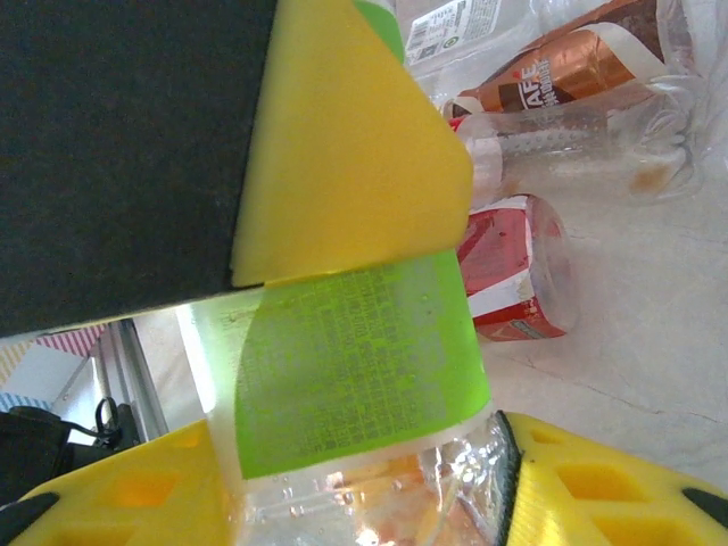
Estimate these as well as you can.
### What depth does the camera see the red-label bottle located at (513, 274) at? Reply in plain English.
The red-label bottle located at (513, 274) sits about 202 millimetres away.

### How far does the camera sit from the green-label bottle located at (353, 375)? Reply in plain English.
It's about 68 millimetres away.

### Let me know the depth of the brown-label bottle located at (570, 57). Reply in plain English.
I'd say 244 millimetres.

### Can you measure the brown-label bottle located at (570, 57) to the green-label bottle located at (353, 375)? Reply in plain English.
Around 252 millimetres, point to point.

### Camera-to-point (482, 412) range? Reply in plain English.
Approximately 72 millimetres.

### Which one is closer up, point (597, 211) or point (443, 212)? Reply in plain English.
The nearer one is point (443, 212).

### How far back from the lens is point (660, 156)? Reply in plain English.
Somewhere near 213 millimetres.

